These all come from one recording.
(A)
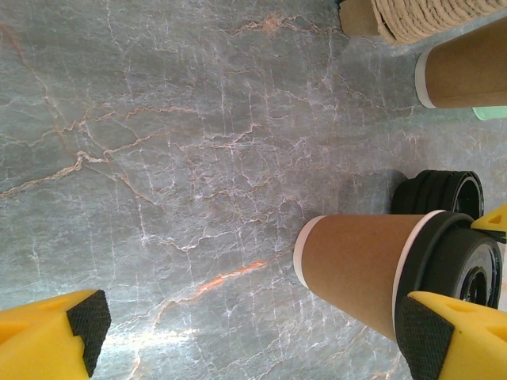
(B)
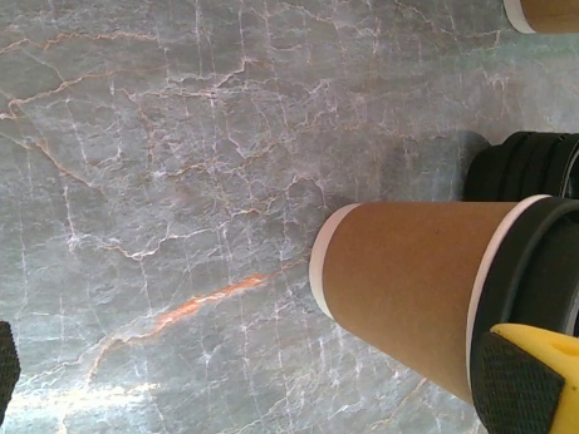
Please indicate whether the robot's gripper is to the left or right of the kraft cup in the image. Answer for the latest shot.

Left

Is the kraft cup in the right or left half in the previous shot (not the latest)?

Right

